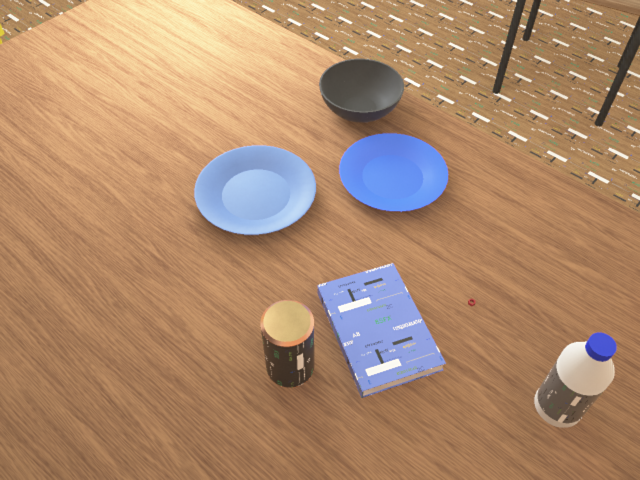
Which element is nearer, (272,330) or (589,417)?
(272,330)

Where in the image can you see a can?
(288, 342)

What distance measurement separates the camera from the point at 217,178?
3.515 ft

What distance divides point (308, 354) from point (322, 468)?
0.141m

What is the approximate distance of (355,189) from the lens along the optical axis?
1.051m

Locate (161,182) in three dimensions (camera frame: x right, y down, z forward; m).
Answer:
(-0.272, -0.099, 1.079)

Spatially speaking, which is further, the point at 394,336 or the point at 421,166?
the point at 421,166

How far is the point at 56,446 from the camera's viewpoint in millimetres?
795

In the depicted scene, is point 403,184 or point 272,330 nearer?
point 272,330

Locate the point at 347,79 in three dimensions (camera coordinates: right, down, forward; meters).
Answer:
(0.053, -0.311, 1.218)

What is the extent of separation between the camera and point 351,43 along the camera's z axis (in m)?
2.539

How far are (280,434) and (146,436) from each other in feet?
0.562

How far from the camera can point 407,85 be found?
2.375m

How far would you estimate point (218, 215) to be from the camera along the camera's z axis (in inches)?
40.04

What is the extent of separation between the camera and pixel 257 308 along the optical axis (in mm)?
923

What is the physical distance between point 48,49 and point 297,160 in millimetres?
632

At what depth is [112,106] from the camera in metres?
1.202

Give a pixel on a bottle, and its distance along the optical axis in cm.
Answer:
(576,380), 72.6 cm

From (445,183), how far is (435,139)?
130 mm
